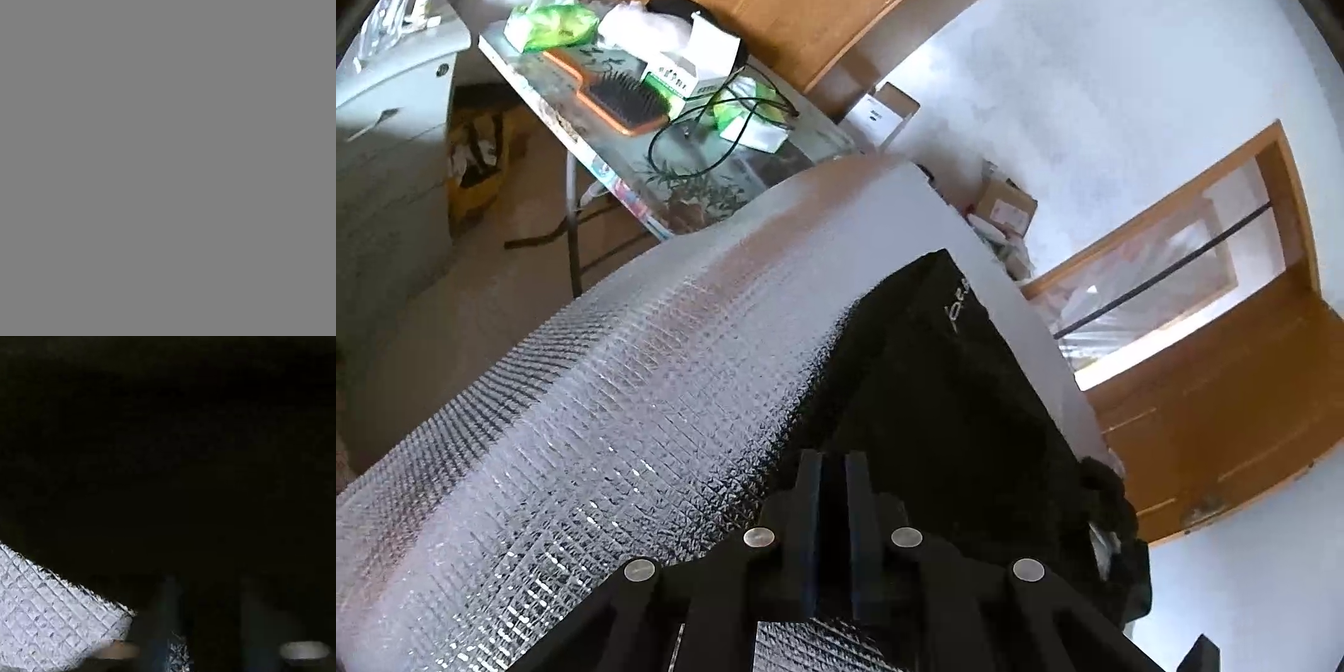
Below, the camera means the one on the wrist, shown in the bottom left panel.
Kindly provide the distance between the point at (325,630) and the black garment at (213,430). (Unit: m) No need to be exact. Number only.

0.11

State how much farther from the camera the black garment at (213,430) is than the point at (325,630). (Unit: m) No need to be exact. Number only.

0.06

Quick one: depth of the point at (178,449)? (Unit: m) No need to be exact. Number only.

0.17

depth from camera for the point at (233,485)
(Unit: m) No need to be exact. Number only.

0.16

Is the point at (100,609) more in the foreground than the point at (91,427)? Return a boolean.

true

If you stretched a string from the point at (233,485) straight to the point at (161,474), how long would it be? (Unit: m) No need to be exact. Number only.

0.03

